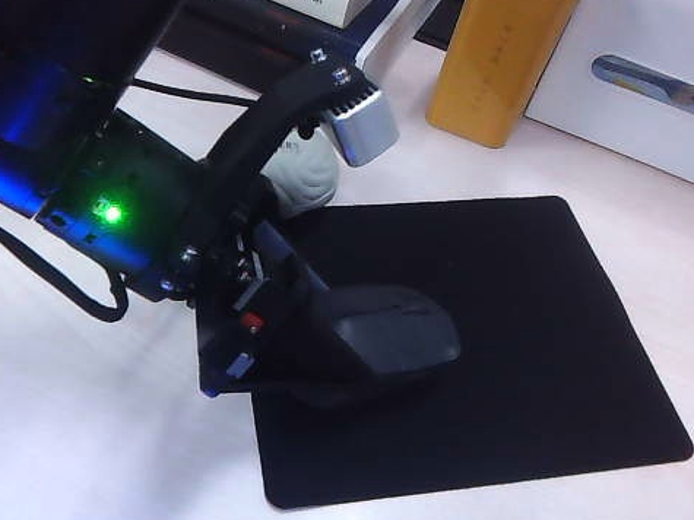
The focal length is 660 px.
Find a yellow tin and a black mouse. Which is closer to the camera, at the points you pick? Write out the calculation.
Yellow tin: at (507, 31), depth ≈ 39.8 cm
Black mouse: at (390, 335), depth ≈ 31.1 cm
Compare the depths: 31.1 < 39.8
Closer to the camera: black mouse
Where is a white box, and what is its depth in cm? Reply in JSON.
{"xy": [665, 66], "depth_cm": 41.4}
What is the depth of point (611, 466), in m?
0.33
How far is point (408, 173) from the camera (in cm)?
43.9
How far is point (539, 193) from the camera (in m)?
0.44
